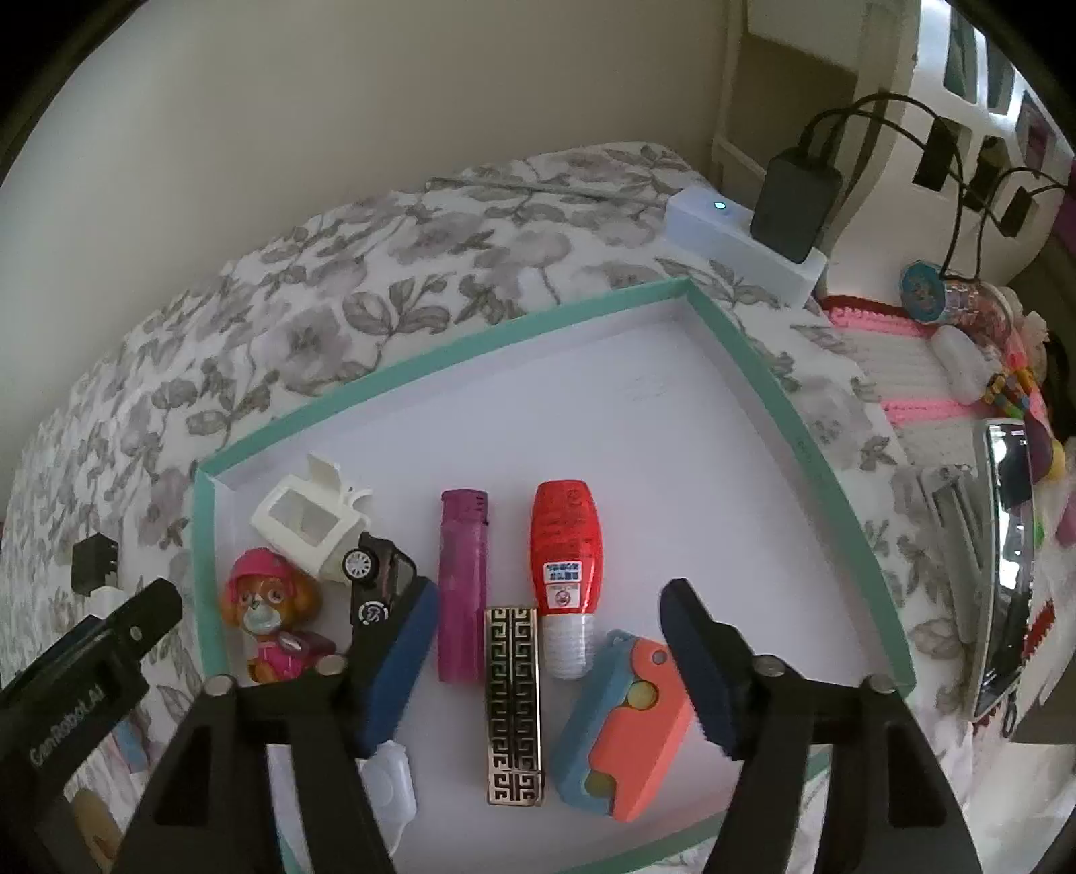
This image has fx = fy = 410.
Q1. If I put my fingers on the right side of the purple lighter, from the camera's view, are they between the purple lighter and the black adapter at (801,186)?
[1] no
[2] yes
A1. [2] yes

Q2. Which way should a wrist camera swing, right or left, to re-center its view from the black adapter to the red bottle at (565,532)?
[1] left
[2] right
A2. [1] left

